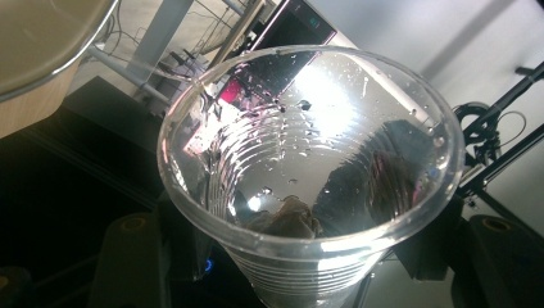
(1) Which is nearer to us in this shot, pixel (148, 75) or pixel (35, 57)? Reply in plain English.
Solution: Of pixel (148, 75) and pixel (35, 57), the lower depth value goes to pixel (35, 57).
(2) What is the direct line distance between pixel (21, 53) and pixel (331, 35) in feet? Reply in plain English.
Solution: The Euclidean distance from pixel (21, 53) to pixel (331, 35) measures 6.1 ft.
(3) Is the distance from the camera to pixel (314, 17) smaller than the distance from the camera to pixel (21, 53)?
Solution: no
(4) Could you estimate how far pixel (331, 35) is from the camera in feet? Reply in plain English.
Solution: Looking through the camera, pixel (331, 35) is about 5.8 ft away.
